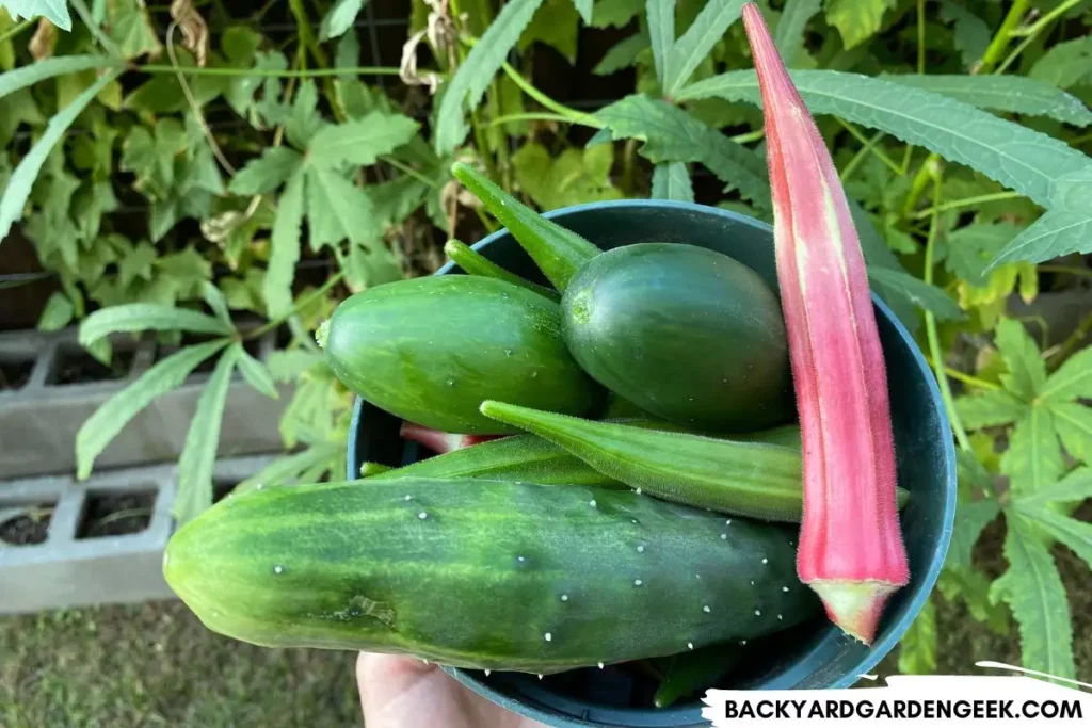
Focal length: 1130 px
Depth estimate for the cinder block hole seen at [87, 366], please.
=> about 5.9 feet
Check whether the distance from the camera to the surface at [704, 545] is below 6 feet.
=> yes
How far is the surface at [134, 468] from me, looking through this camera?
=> about 5.9 feet
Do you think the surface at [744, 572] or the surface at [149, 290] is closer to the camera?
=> the surface at [744, 572]
